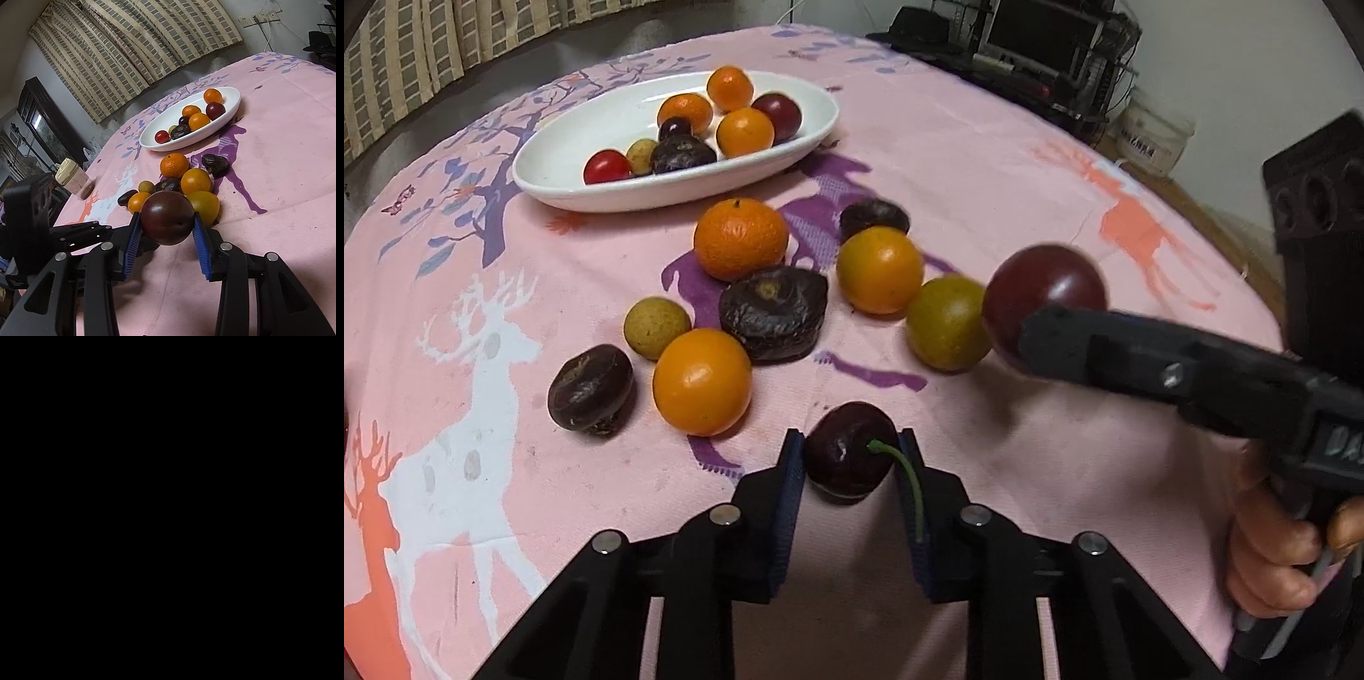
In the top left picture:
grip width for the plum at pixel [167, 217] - 0.040 meters
